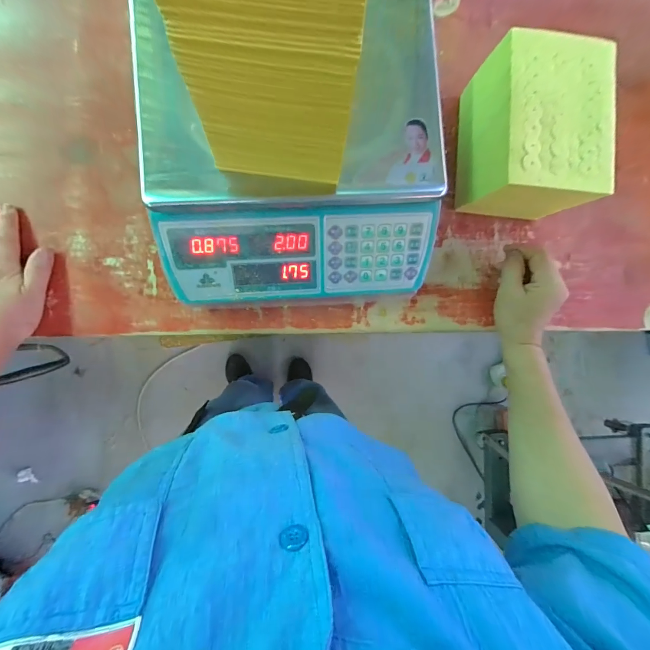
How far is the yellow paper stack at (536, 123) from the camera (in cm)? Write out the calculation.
Endpoints: (532, 28), (532, 220)
Real size ~ 23.0 cm
Size in the image = 220 - 28 = 192 px
Focal length ~ 320 px
Distance from the camera = focal length * real size / size in the image = 320 * 23.0 / 192 = 38.3 cm
